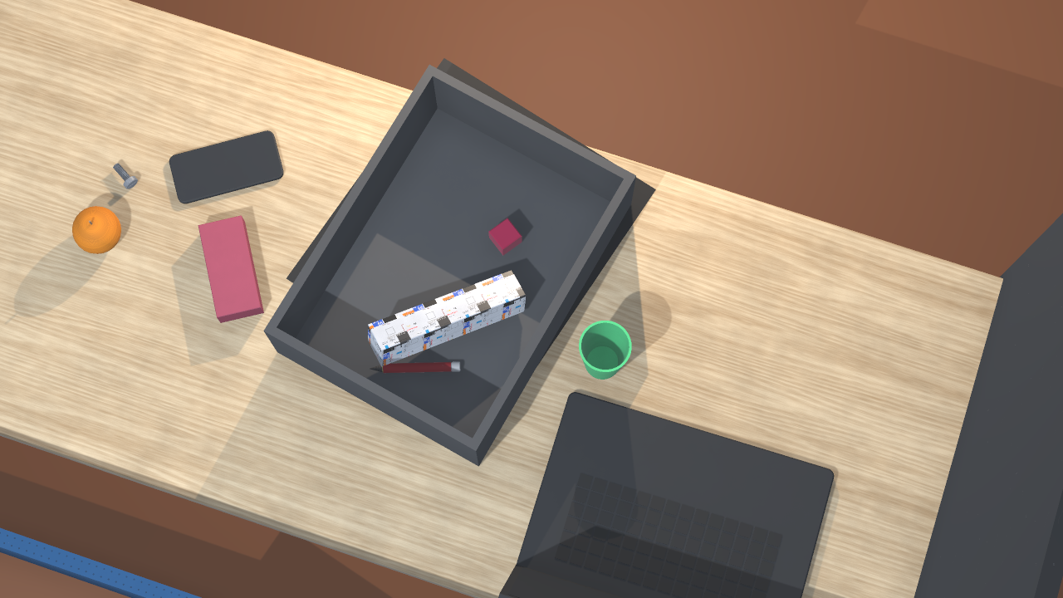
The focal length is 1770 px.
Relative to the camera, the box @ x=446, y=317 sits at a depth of 2.22 meters.
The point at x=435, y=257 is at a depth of 2.31 meters.
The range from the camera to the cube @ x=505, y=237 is 2.28 meters.
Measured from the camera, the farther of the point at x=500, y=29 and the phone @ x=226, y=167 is the point at x=500, y=29.
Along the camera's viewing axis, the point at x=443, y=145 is 2.35 meters out.
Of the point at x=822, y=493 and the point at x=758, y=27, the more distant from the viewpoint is the point at x=758, y=27.
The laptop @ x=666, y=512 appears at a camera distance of 2.22 meters.
